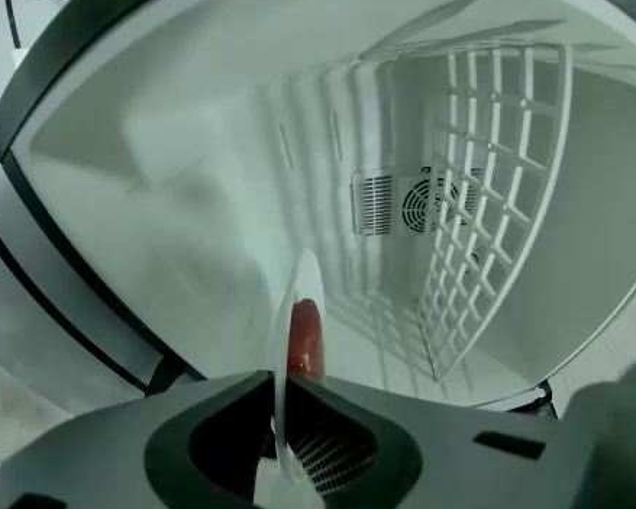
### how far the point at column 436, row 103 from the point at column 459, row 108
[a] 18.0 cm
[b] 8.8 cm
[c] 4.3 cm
[c]

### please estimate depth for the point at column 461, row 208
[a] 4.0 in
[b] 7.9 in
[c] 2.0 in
[b]

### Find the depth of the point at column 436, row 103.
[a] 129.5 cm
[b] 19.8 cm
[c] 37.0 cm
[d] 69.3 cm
[b]

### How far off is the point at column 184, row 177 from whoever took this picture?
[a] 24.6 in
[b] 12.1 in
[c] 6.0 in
[c]

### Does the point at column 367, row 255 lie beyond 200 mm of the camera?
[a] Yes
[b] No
[a]

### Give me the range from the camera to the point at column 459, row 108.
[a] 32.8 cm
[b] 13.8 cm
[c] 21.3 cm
[c]

